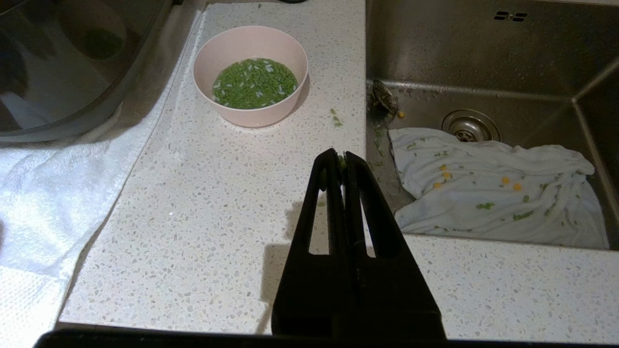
Let me know the depth of the spot at (401, 44). (Unit: centimeters) Return JSON.
Answer:
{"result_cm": 54.9}
Can you see whether the spot at (459, 94) or the spot at (227, 150) is farther from the camera? Return JSON.
Answer:
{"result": "spot at (459, 94)"}
Relative to the spot at (247, 323), how far back does the spot at (448, 15) sit, in centimeters? Return JSON.
Answer:
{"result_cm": 22.4}
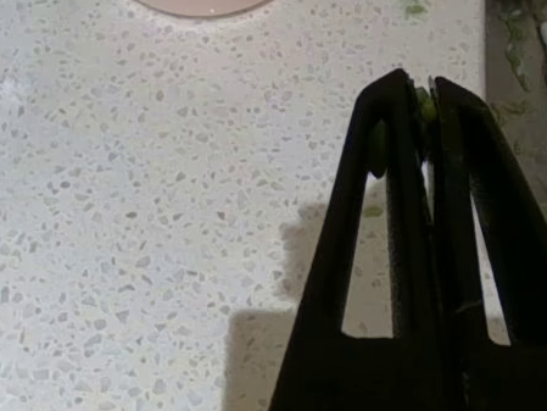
Let me know the depth of the spot at (187, 110). (Unit: centimeters) Return JSON.
Answer:
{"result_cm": 34.3}
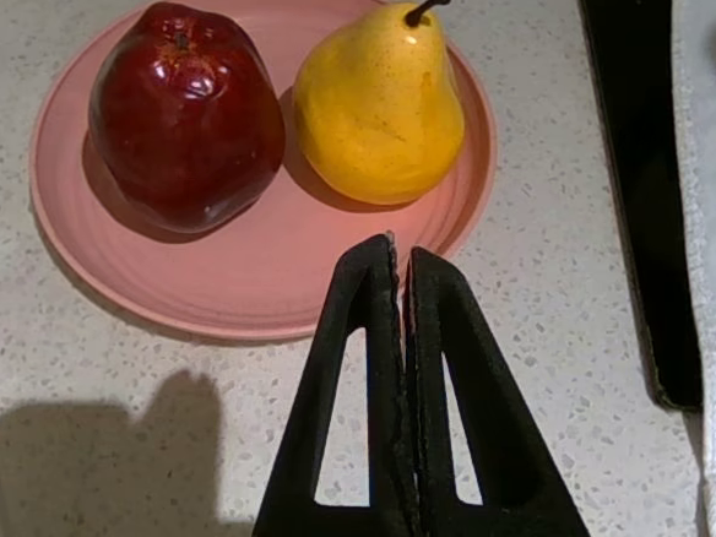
Let me know the depth of the spot at (620, 117). (Unit: centimeters) Return JSON.
Answer:
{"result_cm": 38.5}
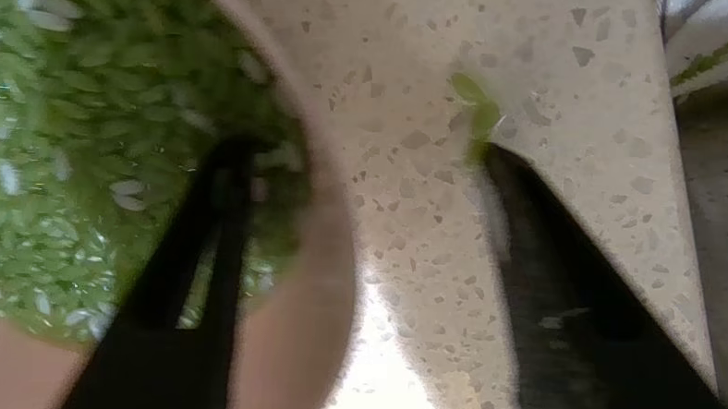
Let me know the depth of the spot at (112, 131). (Unit: centimeters) Return JSON.
Answer:
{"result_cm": 12.1}
